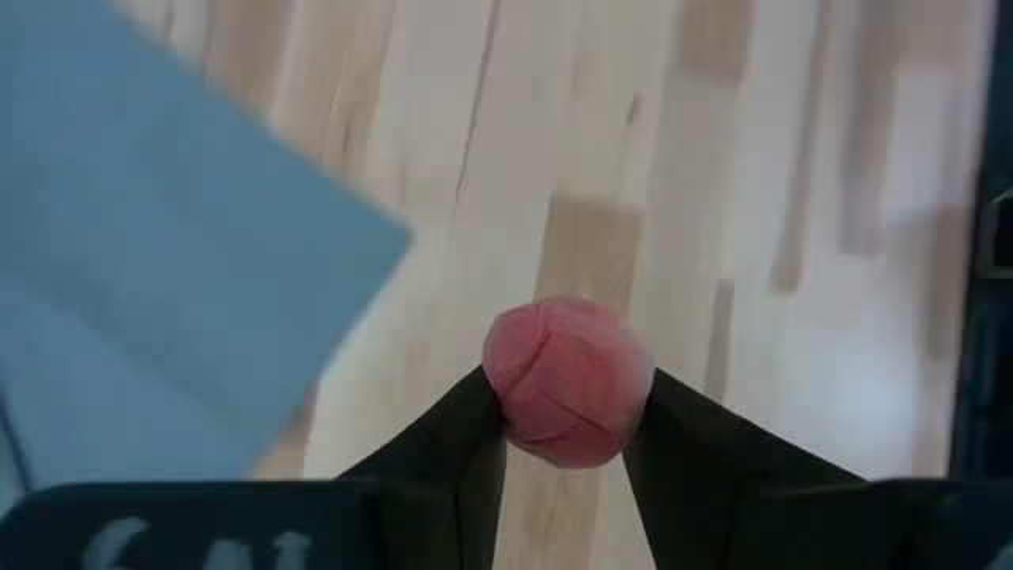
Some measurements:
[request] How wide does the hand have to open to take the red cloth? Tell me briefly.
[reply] About 2.9 cm across.
